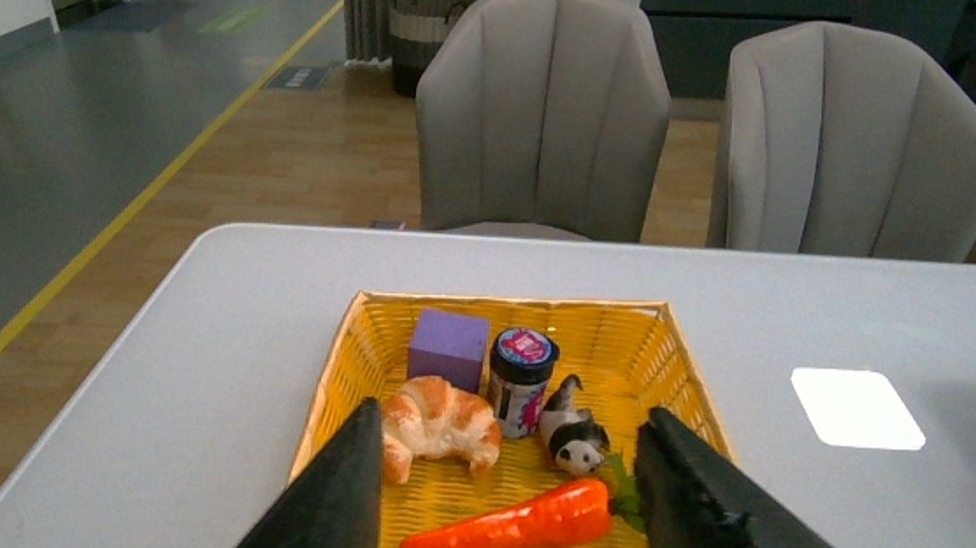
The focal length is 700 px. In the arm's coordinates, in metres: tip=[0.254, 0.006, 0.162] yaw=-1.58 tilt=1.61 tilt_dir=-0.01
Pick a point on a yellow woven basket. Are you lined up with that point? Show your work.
Yellow woven basket: at (339, 376)
Where the gripper would land if lowered straight down: below the image
Error right in the image ~ -0.078 m
Error up in the image ~ 0.358 m
Image right, in the arm's axes = (cos(yaw), sin(yaw)) = (cos(-1.58), sin(-1.58)) = (-0.009, -1.000)
Image up, in the arm's axes = (-sin(yaw), cos(yaw)) = (1.000, -0.009)
Move = error right * image right + error up * image up = -0.078 * (-0.009, -1.000) + 0.358 * (1.000, -0.009) = (0.359, 0.075) m
Goal = tip + move = (0.254, 0.006) + (0.359, 0.075) = (0.613, 0.081) m
Length of the move = sqrt(0.359**2 + 0.075**2) = 0.367 m
Lined up (within 0.02 m)? 0.367 >= 0.02, so no
